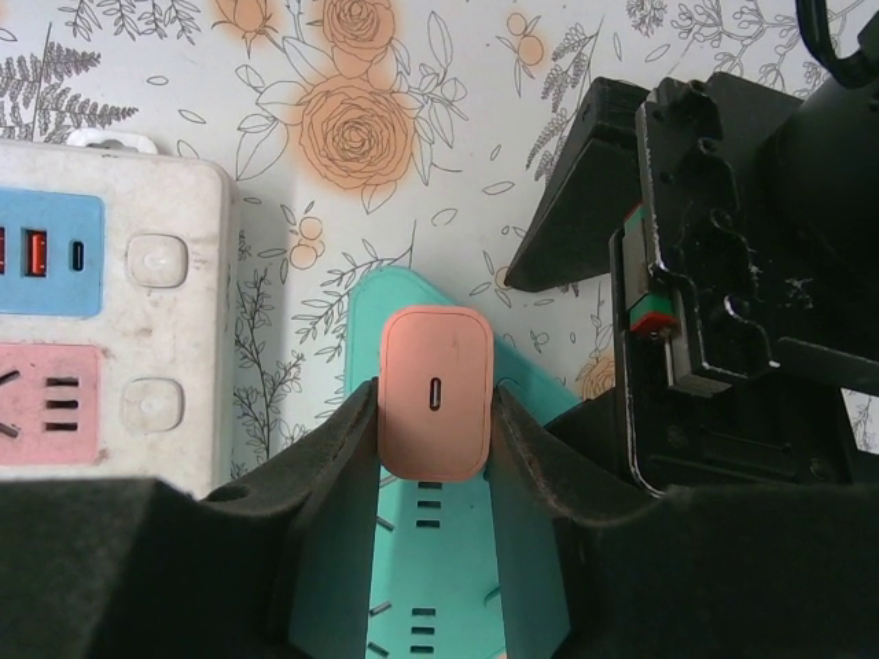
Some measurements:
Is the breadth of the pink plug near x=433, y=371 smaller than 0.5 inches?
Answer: no
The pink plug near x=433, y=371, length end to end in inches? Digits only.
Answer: 1.7
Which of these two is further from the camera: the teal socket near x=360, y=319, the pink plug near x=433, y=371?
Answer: teal socket
